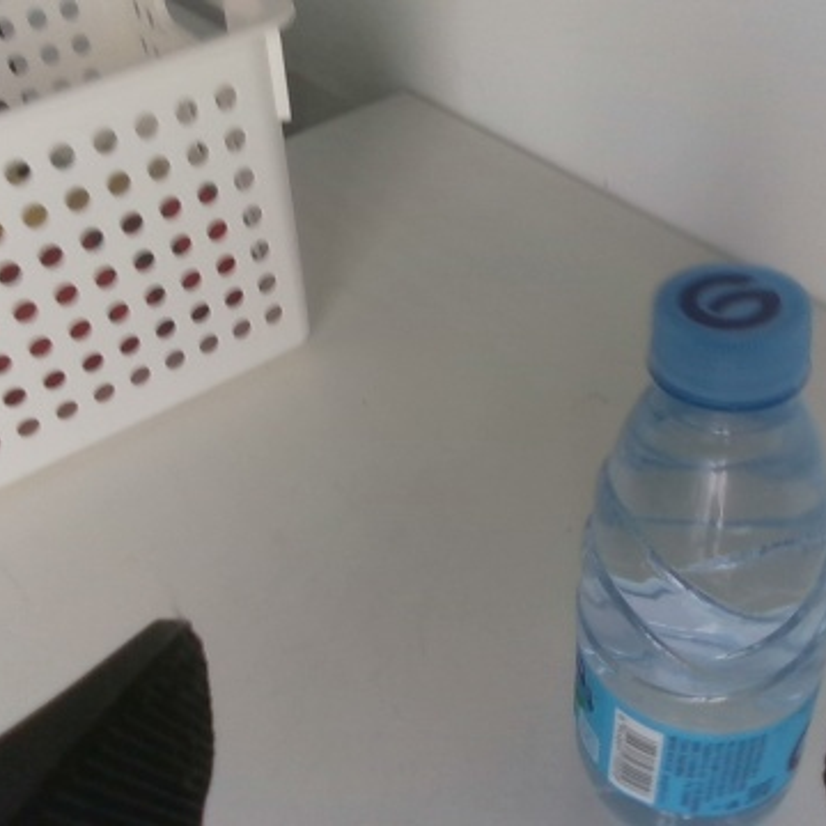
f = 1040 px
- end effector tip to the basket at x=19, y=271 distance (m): 0.323
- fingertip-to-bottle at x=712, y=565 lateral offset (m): 0.050 right
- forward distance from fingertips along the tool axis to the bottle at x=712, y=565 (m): 0.117
